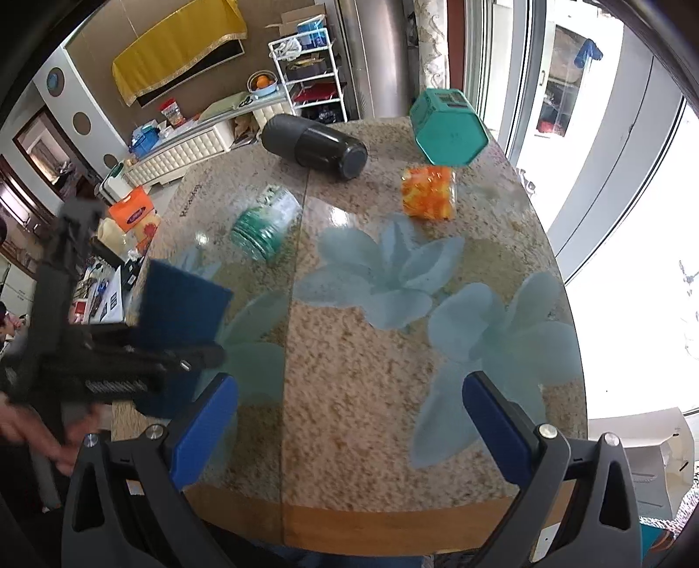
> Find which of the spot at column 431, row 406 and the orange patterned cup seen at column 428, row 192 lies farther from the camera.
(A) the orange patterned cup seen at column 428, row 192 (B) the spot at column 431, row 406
A
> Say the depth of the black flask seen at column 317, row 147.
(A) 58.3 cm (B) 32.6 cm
B
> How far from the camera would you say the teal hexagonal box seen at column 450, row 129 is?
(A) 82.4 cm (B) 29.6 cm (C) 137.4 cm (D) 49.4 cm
B
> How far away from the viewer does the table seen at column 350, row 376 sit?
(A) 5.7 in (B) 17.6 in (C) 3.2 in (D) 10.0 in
D
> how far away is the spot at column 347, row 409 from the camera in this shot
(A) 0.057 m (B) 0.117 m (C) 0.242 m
C
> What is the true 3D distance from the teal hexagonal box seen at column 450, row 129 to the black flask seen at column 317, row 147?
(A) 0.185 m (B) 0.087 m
A
